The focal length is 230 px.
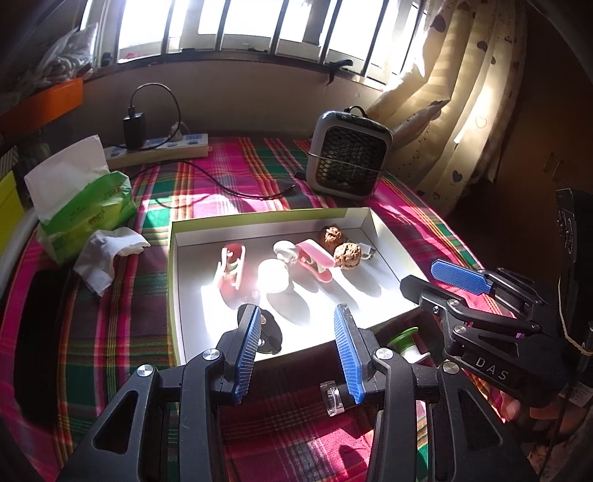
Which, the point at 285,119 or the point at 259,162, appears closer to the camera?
the point at 259,162

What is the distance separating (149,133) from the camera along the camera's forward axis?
16.73 inches

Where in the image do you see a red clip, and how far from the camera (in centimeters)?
[232, 269], 19.8 centimeters

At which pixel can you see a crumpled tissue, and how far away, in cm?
[108,256], 16.4 cm

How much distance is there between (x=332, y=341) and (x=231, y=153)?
396 millimetres

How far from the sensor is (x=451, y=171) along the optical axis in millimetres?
718

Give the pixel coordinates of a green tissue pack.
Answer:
[85,208]

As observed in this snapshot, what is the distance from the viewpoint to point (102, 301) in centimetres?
15.5

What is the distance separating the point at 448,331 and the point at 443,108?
0.802 m

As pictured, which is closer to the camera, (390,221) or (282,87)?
(390,221)

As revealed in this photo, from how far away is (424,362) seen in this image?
0.181m

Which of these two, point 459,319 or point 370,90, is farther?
point 370,90

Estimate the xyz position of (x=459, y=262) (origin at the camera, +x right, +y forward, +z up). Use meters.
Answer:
(0.275, 0.314, -0.017)

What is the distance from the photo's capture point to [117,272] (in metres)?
0.181

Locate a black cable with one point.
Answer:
(222, 187)

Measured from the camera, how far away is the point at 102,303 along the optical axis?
15.4 cm

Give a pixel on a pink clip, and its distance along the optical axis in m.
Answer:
(315, 260), 0.218 m

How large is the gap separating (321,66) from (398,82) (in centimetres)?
21.1

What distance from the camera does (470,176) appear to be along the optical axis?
68.6 centimetres

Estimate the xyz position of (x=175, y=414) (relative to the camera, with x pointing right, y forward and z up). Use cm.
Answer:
(-8.7, 11.6, -11.7)

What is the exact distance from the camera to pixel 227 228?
0.752 feet

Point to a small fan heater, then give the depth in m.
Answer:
(348, 159), 0.307 m

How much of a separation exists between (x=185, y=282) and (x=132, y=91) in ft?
1.707
